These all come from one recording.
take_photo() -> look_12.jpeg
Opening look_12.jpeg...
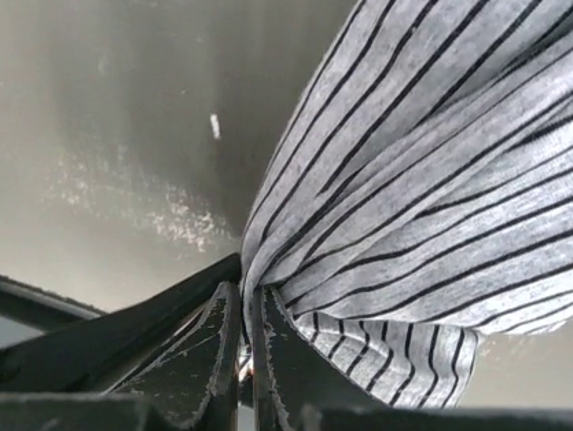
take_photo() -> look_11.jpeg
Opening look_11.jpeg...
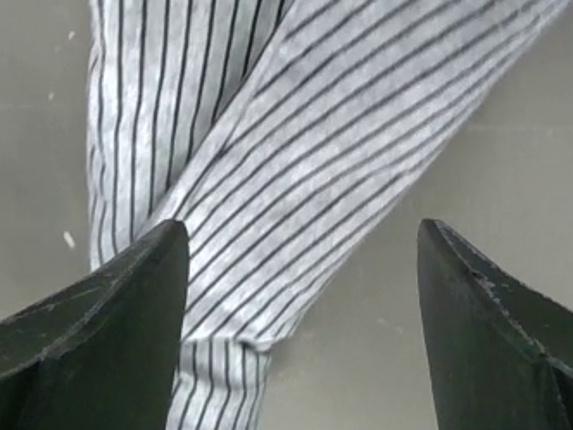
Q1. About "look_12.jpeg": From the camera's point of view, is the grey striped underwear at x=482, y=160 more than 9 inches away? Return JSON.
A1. {"value": false}

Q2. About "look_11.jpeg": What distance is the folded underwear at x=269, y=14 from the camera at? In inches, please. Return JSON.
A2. {"value_in": 6.9}

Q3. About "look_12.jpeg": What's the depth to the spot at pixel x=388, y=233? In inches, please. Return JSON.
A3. {"value_in": 4.8}

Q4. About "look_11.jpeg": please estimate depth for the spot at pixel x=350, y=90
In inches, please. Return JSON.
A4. {"value_in": 7.1}

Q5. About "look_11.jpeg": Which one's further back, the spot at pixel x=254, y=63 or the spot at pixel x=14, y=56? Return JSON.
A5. {"value": "spot at pixel x=14, y=56"}

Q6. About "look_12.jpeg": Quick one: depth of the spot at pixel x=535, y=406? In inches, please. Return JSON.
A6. {"value_in": 7.4}

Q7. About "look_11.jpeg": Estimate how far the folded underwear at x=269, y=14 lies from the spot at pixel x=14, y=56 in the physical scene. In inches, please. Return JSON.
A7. {"value_in": 4.1}

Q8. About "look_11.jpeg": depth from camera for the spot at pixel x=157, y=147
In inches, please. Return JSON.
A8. {"value_in": 8.4}

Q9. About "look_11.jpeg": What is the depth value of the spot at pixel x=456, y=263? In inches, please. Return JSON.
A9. {"value_in": 4.5}

